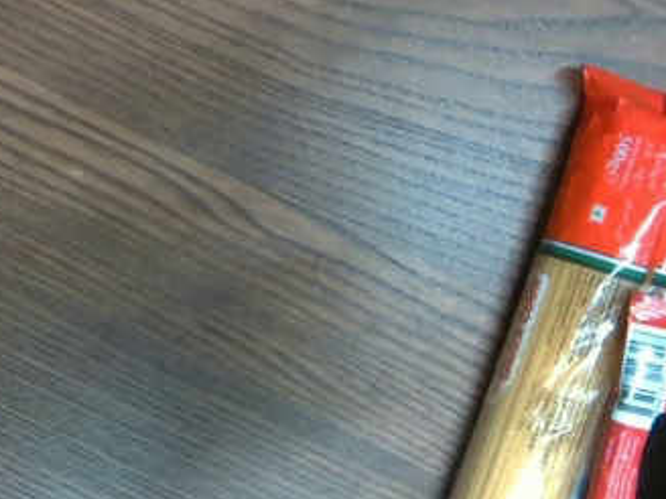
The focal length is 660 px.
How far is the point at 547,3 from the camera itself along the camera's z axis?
251 millimetres

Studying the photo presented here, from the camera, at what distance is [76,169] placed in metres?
0.244

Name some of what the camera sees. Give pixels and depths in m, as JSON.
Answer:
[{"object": "pasta packet", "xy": [644, 362], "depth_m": 0.221}]

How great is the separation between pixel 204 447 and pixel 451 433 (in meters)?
0.096

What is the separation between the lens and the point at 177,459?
257 millimetres

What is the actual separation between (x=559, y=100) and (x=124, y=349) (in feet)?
0.629

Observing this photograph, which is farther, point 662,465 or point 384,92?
point 384,92

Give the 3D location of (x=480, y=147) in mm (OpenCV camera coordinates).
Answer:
(55, -39, 254)

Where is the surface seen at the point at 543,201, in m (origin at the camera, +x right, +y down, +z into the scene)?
(0.080, -0.019, 0.258)

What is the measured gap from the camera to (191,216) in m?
0.249

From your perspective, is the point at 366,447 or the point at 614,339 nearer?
the point at 614,339

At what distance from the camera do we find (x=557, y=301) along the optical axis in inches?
9.19

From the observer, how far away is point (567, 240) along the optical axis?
0.234 metres

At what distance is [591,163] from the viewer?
232 mm

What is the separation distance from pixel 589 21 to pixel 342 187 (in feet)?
0.370

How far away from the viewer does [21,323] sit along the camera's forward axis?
248mm

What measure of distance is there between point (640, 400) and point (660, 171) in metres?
0.075
